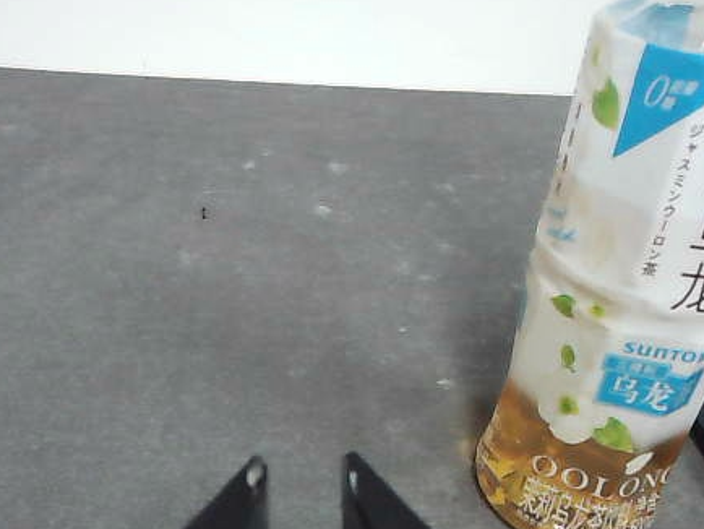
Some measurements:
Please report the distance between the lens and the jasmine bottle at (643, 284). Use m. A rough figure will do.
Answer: 0.20 m
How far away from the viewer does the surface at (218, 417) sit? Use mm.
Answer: 303 mm
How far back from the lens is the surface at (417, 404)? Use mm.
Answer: 324 mm
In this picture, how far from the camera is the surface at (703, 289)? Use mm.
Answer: 200 mm
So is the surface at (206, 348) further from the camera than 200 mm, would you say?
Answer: yep
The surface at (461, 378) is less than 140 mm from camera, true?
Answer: nope
